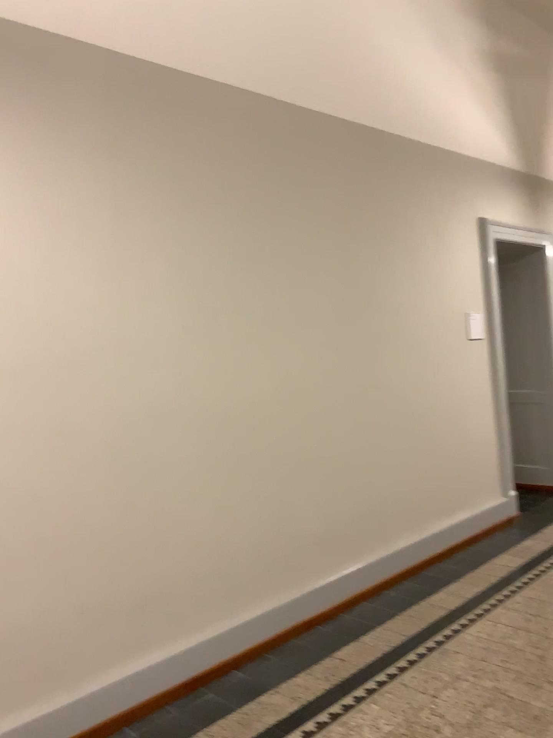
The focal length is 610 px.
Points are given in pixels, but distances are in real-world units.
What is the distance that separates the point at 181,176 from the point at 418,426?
241cm

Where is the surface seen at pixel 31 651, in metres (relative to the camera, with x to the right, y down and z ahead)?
(-0.97, 1.16, 2.44)

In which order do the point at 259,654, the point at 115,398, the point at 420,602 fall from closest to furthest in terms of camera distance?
the point at 115,398
the point at 259,654
the point at 420,602

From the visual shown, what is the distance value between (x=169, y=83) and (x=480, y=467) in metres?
3.64

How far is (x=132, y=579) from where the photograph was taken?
2770mm

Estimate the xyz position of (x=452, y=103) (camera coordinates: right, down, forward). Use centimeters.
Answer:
(140, -203, 484)

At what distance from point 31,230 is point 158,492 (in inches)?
51.2

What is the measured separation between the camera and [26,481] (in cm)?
246

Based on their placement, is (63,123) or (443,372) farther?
(443,372)

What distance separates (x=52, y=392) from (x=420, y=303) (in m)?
2.83

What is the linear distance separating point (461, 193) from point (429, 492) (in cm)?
240

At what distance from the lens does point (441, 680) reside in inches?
109

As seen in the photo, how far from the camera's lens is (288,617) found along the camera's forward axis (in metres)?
3.36

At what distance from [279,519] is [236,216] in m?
1.68

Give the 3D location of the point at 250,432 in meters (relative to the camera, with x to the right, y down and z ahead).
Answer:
(-0.13, 0.39, 3.31)

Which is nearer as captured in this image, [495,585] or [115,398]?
[115,398]

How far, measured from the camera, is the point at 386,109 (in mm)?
4305

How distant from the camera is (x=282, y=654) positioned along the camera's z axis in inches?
122

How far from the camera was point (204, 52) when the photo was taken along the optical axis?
321cm

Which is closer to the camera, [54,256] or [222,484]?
[54,256]

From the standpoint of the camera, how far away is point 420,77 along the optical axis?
461 centimetres

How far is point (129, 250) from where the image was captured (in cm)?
285

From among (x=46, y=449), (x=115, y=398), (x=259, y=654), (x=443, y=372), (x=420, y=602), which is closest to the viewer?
(x=46, y=449)
